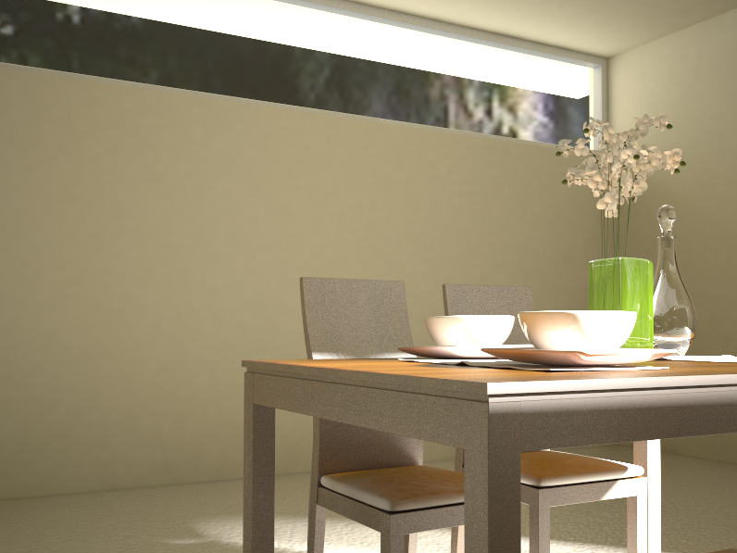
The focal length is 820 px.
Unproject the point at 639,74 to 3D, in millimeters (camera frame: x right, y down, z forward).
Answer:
(2023, -1506, 6186)

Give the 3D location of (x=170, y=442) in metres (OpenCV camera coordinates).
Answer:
(-1.10, 0.92, 4.55)

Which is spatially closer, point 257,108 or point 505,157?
point 257,108

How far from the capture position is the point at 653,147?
2.11m

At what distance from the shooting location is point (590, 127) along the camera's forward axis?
2.01 m

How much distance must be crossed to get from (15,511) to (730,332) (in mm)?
4404

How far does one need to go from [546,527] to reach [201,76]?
11.7 feet

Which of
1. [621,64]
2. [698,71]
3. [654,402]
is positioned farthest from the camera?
[621,64]

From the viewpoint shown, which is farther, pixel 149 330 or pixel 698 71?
pixel 698 71

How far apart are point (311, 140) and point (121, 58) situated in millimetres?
1183

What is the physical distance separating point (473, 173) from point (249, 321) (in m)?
1.92

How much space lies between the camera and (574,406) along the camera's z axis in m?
1.25

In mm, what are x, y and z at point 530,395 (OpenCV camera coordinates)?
(241, 177, 1212)

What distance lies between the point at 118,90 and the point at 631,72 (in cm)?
381

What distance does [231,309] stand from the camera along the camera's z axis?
4766mm

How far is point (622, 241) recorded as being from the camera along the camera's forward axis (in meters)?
6.26

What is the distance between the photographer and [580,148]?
2.08 meters

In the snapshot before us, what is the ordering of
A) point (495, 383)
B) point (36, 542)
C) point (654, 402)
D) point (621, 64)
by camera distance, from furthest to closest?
point (621, 64), point (36, 542), point (654, 402), point (495, 383)

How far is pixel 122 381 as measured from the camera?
4.44 meters

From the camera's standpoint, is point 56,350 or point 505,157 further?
point 505,157

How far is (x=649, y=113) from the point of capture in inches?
239

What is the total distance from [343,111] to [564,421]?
4317 mm

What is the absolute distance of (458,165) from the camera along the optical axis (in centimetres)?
561
